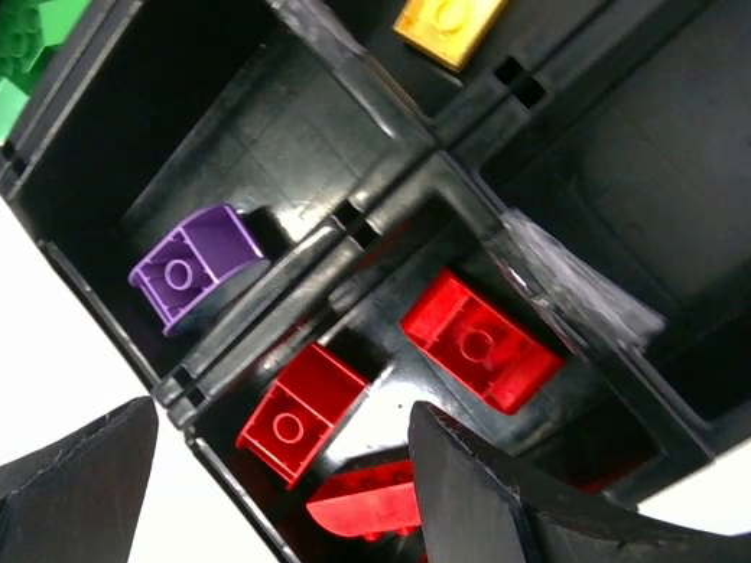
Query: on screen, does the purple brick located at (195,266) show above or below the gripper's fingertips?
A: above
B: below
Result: A
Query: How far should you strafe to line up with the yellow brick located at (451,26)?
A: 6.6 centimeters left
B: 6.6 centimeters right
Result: B
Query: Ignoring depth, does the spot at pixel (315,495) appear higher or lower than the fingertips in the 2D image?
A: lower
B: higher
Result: A
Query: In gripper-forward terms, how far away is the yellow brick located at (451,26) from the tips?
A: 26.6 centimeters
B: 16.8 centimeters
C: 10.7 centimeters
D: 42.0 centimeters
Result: B
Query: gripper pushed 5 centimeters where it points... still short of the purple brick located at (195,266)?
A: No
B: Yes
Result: B
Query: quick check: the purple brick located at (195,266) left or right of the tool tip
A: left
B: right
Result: A
